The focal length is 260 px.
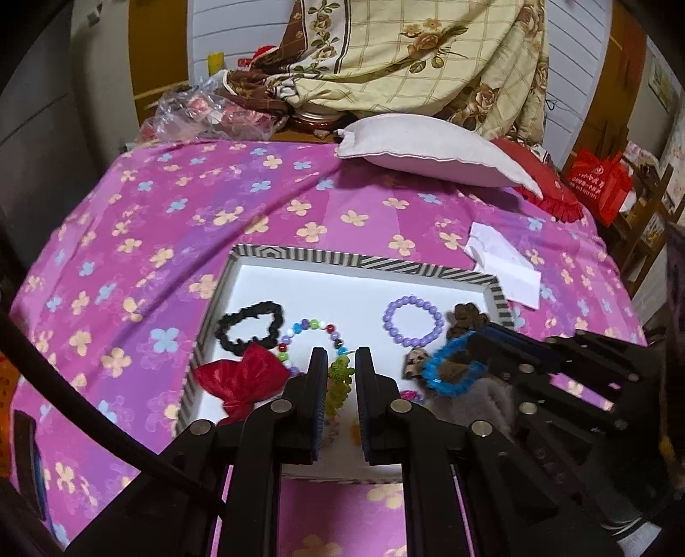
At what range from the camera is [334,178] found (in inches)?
18.19

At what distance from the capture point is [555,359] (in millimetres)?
107

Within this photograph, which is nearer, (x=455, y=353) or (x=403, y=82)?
(x=455, y=353)

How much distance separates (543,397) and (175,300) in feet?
1.143

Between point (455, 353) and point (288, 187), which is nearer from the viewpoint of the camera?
point (455, 353)

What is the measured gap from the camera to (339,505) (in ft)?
0.558

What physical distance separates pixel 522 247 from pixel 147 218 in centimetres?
69.1

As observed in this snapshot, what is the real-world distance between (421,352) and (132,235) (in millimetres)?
462

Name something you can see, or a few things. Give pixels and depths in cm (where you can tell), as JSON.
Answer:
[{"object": "tray", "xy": [364, 262], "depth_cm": 30.0}, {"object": "green-and-mixed bracelet", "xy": [338, 383]}, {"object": "multicolour bracelet", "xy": [310, 338]}, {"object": "red bow", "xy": [244, 378], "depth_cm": 20.9}]

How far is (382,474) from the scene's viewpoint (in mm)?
188

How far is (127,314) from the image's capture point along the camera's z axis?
9.31 inches

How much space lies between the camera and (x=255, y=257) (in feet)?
0.990

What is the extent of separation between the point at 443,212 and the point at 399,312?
0.247 m

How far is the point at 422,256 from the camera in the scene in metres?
0.363

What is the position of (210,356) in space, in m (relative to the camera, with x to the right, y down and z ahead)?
(-0.131, 0.068, 0.232)

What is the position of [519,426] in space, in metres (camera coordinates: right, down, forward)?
(0.075, 0.058, 0.081)

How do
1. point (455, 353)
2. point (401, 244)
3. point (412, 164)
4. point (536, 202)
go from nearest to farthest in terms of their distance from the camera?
point (455, 353) → point (401, 244) → point (412, 164) → point (536, 202)

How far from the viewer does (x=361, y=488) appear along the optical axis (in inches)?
7.16
